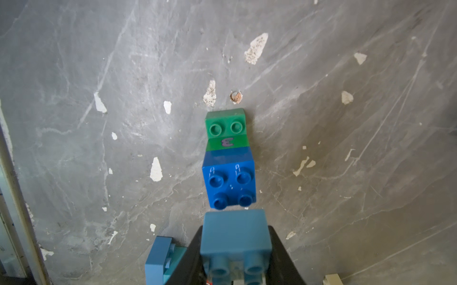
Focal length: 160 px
Next: the long green plastic brick at pixel (x=226, y=123) or the blue brick at pixel (x=229, y=171), which is closer to the camera?

the blue brick

how wide would u say the blue brick at pixel (x=229, y=171) is

around 33 millimeters

